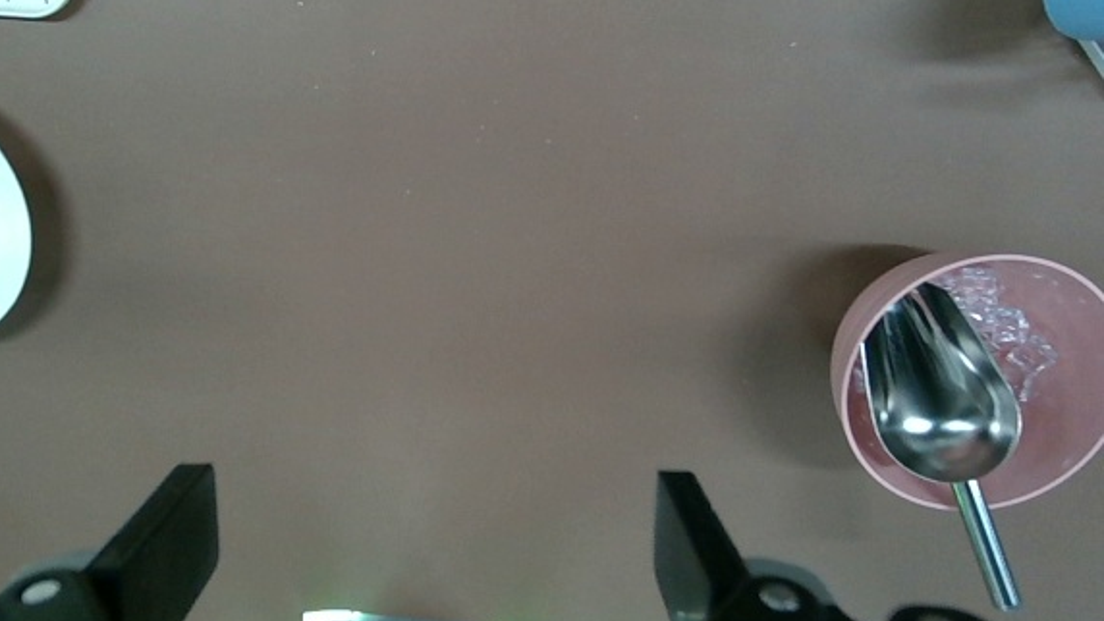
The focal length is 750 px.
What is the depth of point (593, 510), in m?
0.67
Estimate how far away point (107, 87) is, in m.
0.59
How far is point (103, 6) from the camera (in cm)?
57.2
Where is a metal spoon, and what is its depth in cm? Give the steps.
Location: (946, 415)
Opposite edges: (922, 477), (1019, 411)
Size in pixels = √((1019 - 922)² + (477 - 411)²) = 117 px
Physical size ≈ 8.3 cm
Distance from the camera = focal length · physical size / size in pixels = 750 · 8.3 / 117 = 53.2 cm
